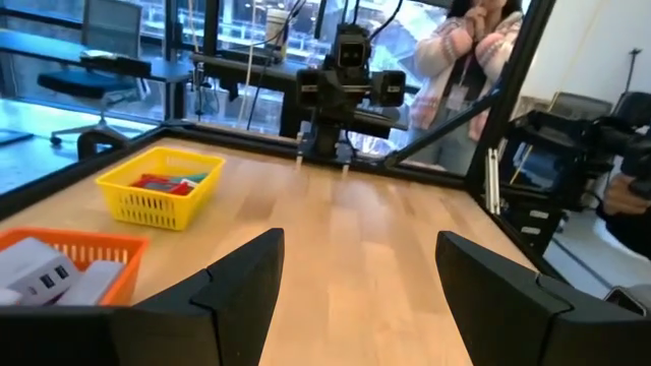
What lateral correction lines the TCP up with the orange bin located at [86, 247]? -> 23.0 centimetres to the left.
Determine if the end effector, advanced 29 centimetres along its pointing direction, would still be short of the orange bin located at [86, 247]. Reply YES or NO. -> NO.
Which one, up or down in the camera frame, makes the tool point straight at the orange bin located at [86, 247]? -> Down.
